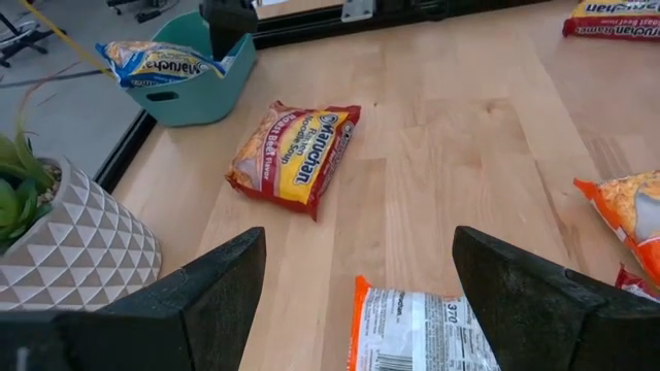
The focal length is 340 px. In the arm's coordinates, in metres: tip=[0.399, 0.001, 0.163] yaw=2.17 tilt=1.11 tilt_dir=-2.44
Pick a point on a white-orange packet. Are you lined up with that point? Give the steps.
White-orange packet: pixel (422, 331)
Where the gripper would land if lowered straight down: (394, 364)
Offset right in the picture ≈ 0.020 m
Offset up in the picture ≈ 0.018 m
Picture right, in the arm's axes = (cos(yaw), sin(yaw)) = (cos(2.17), sin(2.17)) = (-0.564, 0.826)
Picture up, in the arm's axes = (-sin(yaw), cos(yaw)) = (-0.826, -0.564)
Move = offset right × picture right + offset up × picture up = 0.020 × (-0.564, 0.826) + 0.018 × (-0.826, -0.564) = (-0.026, 0.006) m
Target = tip + move = (0.399, 0.001) + (-0.026, 0.006) = (0.373, 0.007) m
Distance to move = √((-0.026)² + 0.006²) = 0.027 m
Lined up (within 0.02 m)? 0.027 ≥ 0.02, so no
